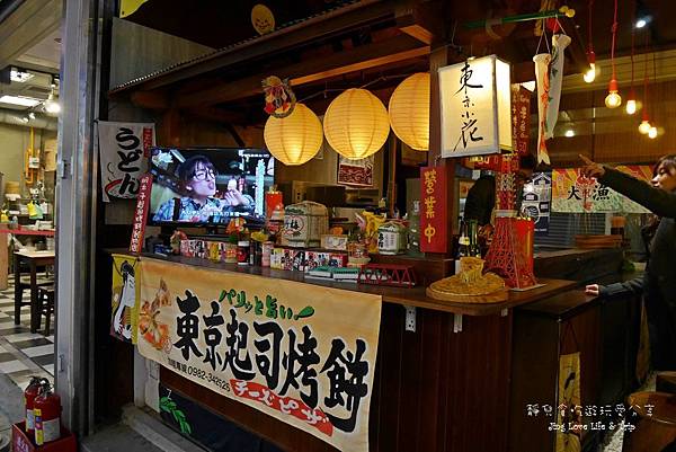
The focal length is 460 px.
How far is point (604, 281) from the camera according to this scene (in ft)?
16.1

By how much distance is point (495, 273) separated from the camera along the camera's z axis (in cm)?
231

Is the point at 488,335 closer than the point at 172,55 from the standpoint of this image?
Yes

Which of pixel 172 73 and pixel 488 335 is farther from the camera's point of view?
pixel 172 73

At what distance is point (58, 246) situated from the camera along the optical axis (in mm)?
4062

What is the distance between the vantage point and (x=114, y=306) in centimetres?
384

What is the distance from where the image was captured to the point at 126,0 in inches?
146

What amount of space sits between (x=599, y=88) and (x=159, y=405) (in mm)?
9169

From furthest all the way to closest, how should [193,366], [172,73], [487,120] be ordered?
[172,73], [193,366], [487,120]

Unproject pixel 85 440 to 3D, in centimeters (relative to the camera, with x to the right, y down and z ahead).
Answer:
(-209, 177, 379)

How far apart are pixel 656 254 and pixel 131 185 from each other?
4423 mm

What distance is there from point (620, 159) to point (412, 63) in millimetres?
6516

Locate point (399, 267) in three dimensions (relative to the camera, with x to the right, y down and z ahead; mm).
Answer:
(312, 212, 2330)

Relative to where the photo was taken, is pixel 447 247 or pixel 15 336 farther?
pixel 15 336

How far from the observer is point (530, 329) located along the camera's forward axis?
251 centimetres

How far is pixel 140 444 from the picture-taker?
3701 millimetres

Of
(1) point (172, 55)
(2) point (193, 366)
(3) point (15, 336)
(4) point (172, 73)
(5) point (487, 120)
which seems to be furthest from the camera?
(3) point (15, 336)

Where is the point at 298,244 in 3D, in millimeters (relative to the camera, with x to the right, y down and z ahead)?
(-258, 116, 2955)

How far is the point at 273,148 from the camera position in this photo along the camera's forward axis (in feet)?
14.4

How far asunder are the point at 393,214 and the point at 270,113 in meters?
1.17

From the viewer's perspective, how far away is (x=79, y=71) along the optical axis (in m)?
3.93

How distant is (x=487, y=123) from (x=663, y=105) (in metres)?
8.01

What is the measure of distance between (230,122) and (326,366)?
364 cm
